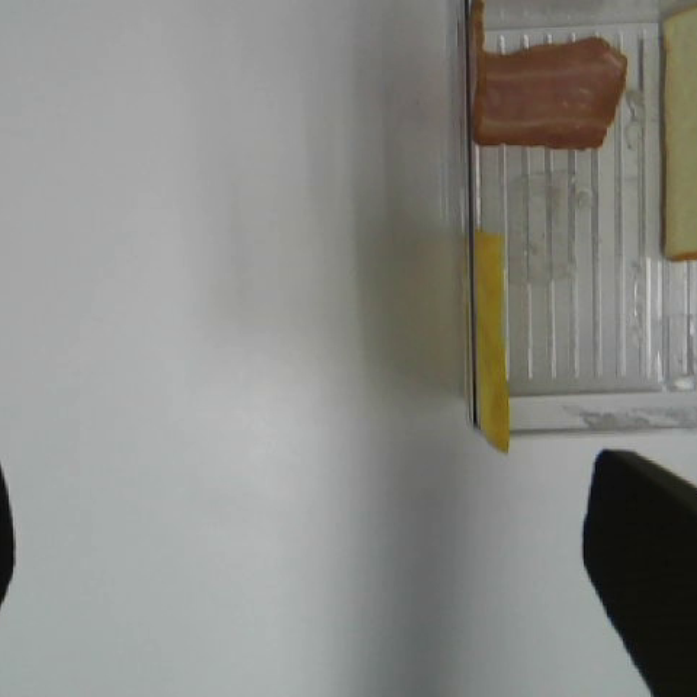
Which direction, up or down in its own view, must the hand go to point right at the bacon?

That's a move up.

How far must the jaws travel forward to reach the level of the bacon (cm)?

24.5 centimeters along the approach axis.

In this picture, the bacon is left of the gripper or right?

Right, as far as I can tell.

